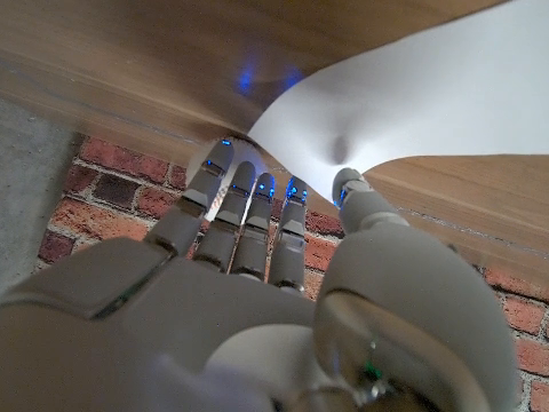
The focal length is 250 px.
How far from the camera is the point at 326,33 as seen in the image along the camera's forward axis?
0.085m

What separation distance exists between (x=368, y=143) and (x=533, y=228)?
0.173 meters

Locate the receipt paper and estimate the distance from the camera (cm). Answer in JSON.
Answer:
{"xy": [480, 103], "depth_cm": 9.1}

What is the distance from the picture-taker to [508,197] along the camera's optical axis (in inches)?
6.18

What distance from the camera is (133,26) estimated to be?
0.118 metres

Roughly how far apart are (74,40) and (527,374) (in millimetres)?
837

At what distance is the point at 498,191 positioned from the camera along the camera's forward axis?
0.156 metres

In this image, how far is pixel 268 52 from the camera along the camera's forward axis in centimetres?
10.3

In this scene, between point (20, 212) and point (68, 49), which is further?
point (20, 212)

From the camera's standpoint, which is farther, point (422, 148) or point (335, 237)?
point (335, 237)

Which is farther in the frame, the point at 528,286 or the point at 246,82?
the point at 528,286

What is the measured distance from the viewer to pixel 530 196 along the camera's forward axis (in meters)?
0.146

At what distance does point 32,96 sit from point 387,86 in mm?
445

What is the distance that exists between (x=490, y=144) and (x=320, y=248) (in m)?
0.436

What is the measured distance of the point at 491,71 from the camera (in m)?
0.077

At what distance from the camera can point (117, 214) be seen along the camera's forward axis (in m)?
0.544

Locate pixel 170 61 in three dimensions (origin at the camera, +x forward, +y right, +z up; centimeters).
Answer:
(13.6, -5.4, 6.9)

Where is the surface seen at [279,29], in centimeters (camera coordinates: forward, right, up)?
(9.0, 0.2, 5.7)
